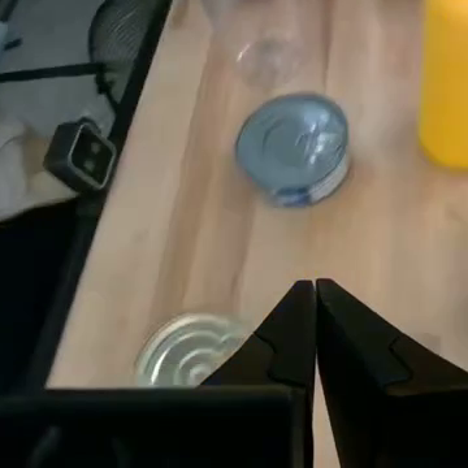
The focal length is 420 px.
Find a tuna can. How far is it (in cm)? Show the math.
Location: (293, 147)
Endpoints: (291, 94), (291, 206)
Span in the image = 206 - 94 = 112 px
True span: about 8.9 cm
Depth = focal length * true span / span in the image = 420 * 8.9 / 112 = 33.4 cm
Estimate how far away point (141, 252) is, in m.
0.341
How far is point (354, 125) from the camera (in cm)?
34.4
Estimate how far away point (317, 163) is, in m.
0.302
